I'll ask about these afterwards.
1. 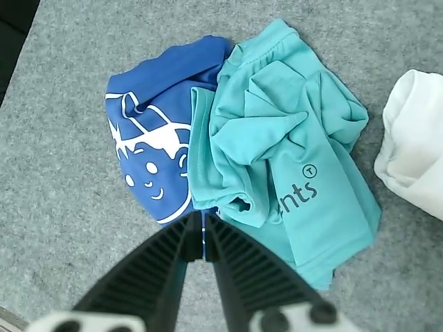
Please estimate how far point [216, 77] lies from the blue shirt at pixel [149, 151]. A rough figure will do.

~99 mm

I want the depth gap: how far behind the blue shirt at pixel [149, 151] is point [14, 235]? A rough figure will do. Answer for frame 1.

~90 mm

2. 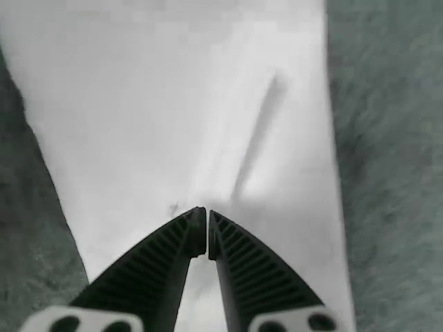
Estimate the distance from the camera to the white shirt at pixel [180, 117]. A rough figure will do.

~141 mm

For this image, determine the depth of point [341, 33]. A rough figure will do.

~139 mm

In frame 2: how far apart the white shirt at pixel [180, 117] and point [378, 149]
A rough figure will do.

~101 mm

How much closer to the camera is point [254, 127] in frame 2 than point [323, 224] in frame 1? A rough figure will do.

105 mm

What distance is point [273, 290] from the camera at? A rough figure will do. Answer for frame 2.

~87 mm

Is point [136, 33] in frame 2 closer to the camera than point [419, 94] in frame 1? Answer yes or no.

yes

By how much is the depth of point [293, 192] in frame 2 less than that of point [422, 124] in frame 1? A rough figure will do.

94 mm

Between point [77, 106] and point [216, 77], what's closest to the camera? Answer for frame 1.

point [216, 77]

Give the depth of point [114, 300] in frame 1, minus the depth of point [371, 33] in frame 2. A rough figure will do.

-58 mm

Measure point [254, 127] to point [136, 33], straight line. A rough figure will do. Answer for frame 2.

~64 mm

